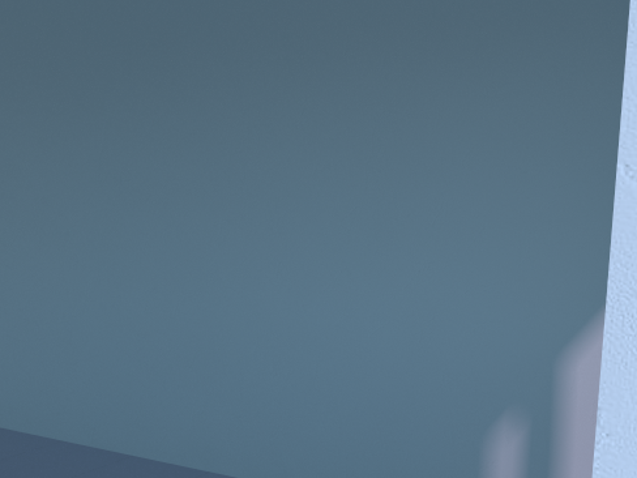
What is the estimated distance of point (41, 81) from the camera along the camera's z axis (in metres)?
4.98

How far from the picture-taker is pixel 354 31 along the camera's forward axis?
438cm

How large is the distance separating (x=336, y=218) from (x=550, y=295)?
2.74 feet

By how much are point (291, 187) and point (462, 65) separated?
76 cm

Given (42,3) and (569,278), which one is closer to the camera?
(569,278)

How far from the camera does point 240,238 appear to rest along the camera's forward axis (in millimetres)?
4494

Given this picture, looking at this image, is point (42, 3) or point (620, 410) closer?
point (620, 410)

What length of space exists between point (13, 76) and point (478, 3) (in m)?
2.08

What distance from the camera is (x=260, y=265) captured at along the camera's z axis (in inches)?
175

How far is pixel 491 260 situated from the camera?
4.08 metres

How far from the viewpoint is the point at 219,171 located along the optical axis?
180 inches

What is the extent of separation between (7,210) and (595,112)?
2537mm

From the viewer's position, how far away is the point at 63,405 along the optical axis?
4942 millimetres

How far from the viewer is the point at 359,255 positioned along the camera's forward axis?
4.28 m

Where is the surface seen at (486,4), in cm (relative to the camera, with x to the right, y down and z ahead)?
(57, -81, 418)

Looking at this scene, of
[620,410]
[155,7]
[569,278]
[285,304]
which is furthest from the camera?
[155,7]

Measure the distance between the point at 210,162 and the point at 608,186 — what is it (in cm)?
152

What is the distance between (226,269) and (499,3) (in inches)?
54.8

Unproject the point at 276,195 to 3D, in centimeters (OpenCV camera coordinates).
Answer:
(-16, -17, 445)

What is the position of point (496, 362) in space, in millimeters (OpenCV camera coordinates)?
(606, 425, 4035)

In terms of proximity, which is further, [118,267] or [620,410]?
[118,267]

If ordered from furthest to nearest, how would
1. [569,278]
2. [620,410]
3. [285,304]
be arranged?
[285,304]
[569,278]
[620,410]

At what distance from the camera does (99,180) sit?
4799 mm
